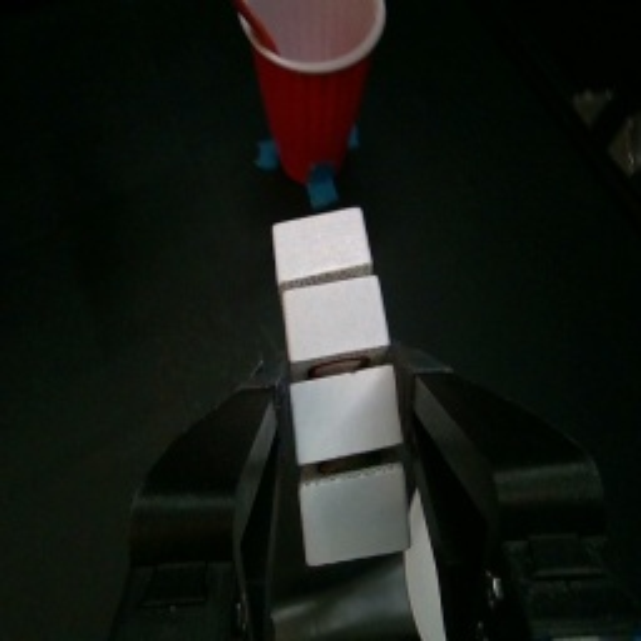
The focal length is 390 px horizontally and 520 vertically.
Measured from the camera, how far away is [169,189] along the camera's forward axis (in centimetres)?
34.6

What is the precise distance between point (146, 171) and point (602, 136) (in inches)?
16.89

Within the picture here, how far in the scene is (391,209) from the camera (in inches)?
13.50

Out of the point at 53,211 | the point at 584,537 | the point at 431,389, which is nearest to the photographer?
the point at 584,537

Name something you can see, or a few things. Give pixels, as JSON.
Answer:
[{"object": "sushi roll", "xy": [334, 354]}]

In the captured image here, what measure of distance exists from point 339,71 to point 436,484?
209 millimetres

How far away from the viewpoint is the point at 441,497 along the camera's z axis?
0.366 ft

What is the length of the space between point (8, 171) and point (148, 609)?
40.5 cm

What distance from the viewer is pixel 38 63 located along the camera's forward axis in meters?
0.393

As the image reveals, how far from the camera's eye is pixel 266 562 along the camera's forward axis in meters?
0.104

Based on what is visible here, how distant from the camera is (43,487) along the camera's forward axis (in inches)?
10.24

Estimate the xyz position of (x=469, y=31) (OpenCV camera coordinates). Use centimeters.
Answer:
(16.3, -23.9, 43.3)

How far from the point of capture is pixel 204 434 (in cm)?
9.1

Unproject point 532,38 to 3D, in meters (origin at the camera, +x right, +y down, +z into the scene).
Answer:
(0.224, -0.224, 0.415)

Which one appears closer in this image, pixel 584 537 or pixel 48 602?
pixel 584 537

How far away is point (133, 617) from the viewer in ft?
0.220

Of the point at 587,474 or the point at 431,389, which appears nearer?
the point at 587,474

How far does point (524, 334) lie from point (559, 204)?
11.4 cm
